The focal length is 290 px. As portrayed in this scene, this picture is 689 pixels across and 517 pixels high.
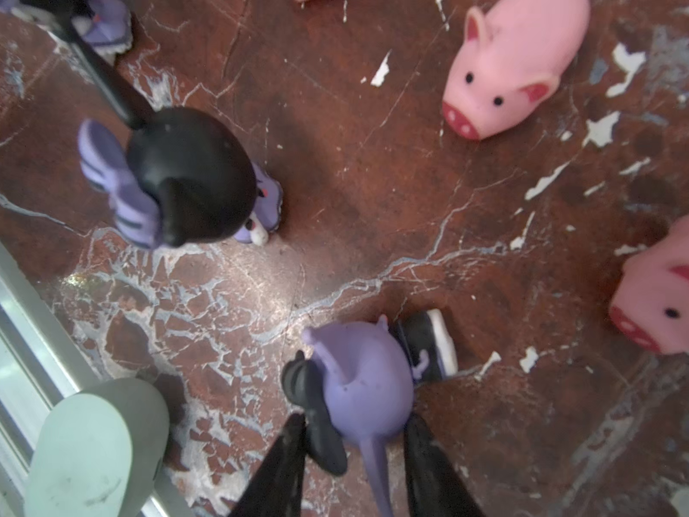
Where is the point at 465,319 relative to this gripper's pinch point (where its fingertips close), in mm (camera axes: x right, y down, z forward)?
(45, -29, 17)

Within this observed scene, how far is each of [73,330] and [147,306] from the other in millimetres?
41

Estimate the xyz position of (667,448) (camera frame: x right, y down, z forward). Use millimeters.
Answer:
(113, 62, 99)

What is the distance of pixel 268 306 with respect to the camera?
12.4 cm

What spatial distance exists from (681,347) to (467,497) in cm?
8.1

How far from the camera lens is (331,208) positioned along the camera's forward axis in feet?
0.394

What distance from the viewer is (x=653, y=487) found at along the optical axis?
0.099 m

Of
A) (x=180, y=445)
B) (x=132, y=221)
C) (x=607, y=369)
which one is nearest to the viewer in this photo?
(x=132, y=221)

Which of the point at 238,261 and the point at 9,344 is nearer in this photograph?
the point at 238,261

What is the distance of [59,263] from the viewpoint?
14.3 centimetres

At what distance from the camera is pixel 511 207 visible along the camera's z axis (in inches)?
4.25

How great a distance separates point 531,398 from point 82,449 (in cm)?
16.6

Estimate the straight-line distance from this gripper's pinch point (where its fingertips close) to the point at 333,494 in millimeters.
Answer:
47

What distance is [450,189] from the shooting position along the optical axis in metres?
0.112

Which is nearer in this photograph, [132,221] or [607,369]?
[132,221]

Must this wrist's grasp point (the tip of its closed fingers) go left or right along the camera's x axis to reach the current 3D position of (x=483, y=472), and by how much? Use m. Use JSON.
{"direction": "right", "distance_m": 0.052}

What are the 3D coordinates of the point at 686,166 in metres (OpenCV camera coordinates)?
(0.118, -0.030, 0.098)

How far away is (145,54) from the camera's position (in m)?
0.136

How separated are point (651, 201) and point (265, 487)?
0.480ft

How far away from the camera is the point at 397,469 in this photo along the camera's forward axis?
11.5 centimetres

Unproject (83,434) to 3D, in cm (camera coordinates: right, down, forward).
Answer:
(-9.6, 6.1, 10.9)

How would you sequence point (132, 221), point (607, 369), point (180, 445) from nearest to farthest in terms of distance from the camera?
point (132, 221)
point (607, 369)
point (180, 445)

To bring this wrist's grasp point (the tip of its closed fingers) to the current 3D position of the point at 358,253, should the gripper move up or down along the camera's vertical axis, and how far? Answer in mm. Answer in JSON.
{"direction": "up", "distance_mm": 53}

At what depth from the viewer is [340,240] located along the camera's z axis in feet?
0.391

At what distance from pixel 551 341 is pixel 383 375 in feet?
0.220

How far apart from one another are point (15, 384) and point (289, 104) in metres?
0.184

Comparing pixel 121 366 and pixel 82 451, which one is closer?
pixel 82 451
